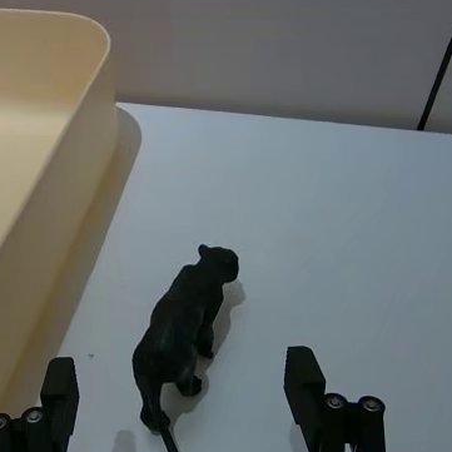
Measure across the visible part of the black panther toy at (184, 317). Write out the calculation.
Real size ≈ 9.0 cm
Endpoints: (149, 429), (207, 247)
Apparent size = √((207 - 149)² + (429 - 247)²) = 191 px
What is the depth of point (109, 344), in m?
0.26
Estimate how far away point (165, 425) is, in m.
0.22
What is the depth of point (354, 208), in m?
0.31
